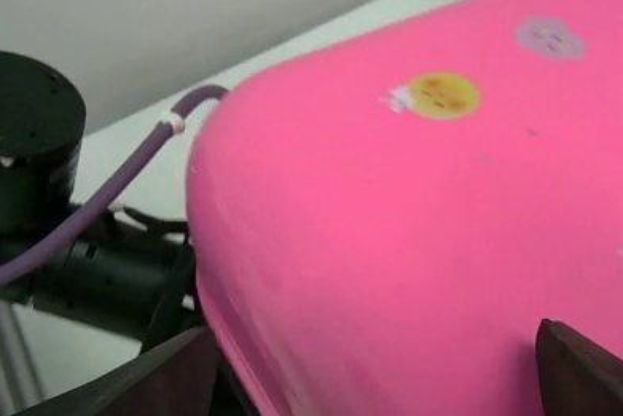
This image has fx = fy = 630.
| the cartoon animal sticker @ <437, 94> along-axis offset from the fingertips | 9cm |
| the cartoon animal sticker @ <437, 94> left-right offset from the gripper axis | right by 2cm |
